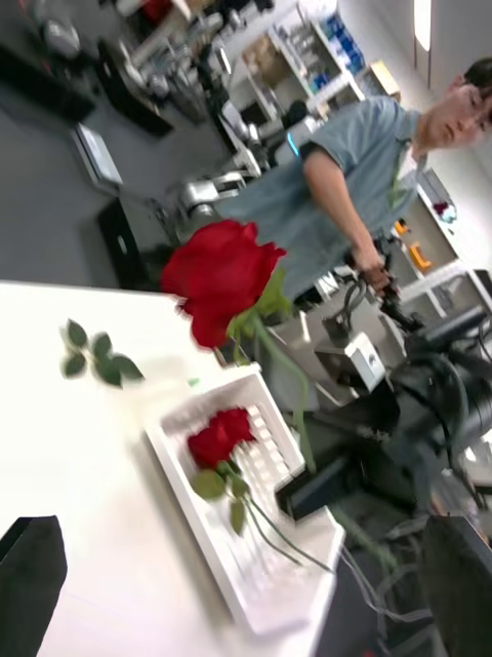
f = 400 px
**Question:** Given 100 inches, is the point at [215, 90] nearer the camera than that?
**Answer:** yep

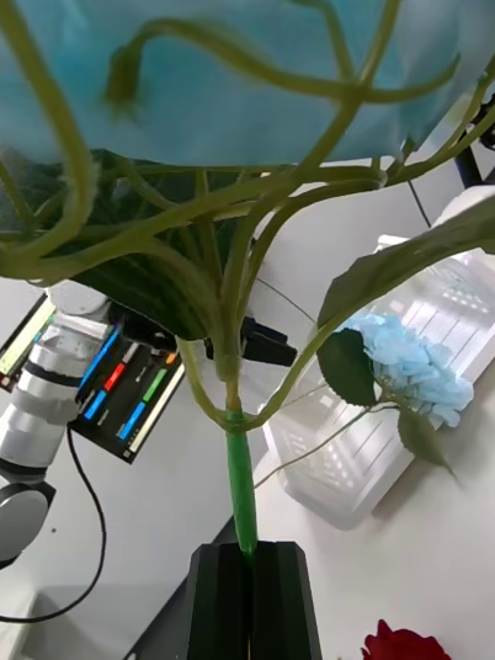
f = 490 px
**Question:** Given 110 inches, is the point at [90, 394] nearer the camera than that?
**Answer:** yep

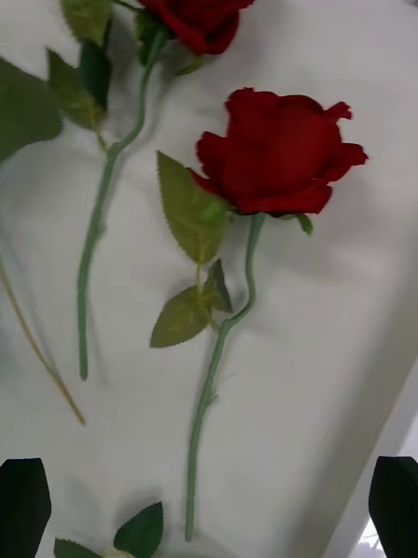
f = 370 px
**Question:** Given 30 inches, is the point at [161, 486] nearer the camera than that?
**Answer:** yep

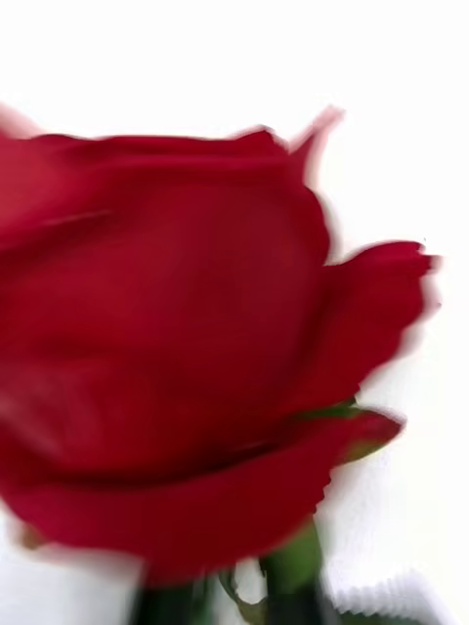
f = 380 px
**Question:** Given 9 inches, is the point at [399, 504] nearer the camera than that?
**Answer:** yep

